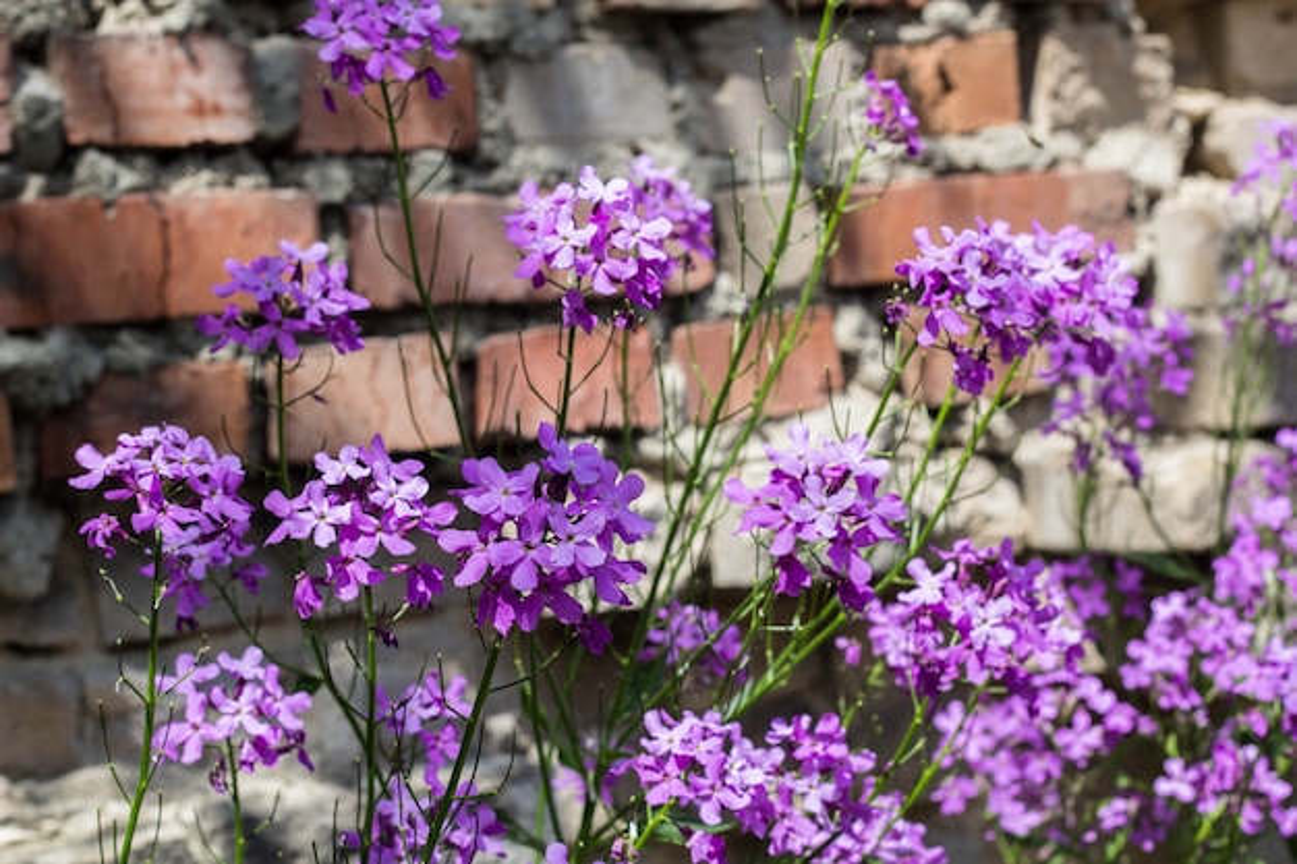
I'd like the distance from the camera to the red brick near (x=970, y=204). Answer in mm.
2109 mm
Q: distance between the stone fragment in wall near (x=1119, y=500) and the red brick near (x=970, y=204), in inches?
11 in
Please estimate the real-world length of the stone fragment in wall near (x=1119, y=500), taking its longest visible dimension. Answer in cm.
16 cm
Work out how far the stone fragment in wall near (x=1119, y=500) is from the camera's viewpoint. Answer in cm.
219 cm
